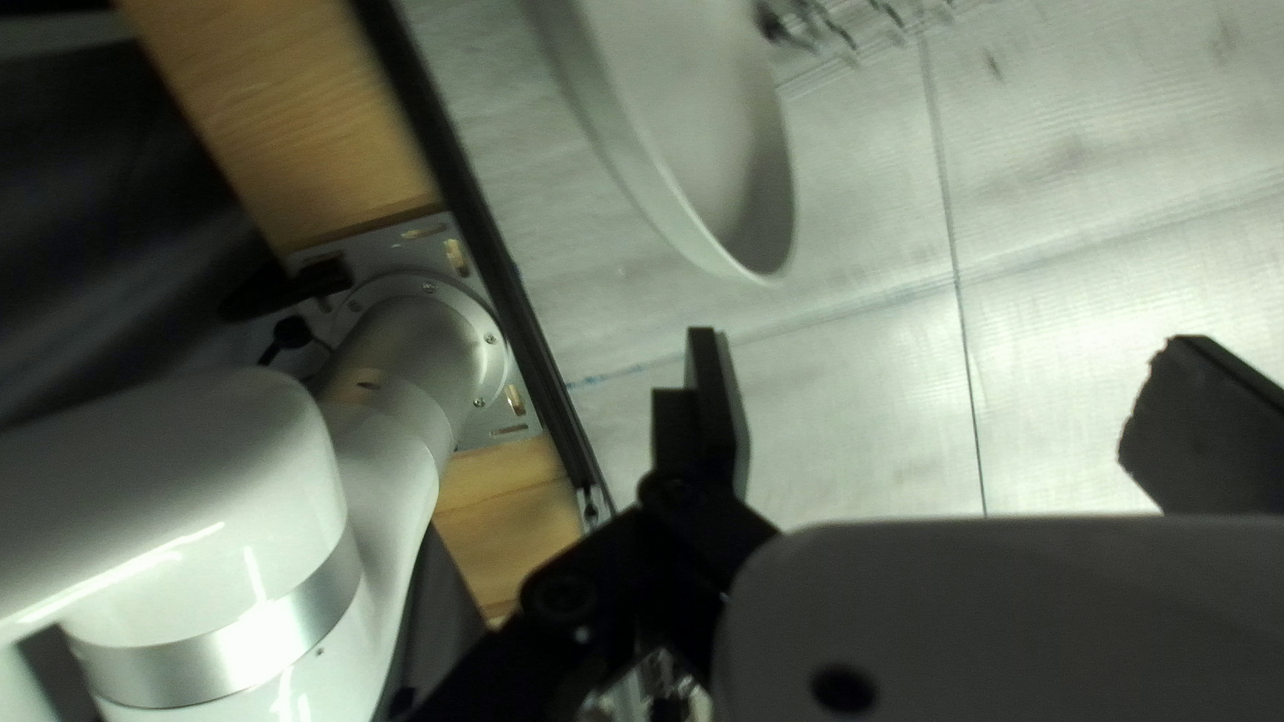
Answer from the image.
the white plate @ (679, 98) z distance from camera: 367 millimetres
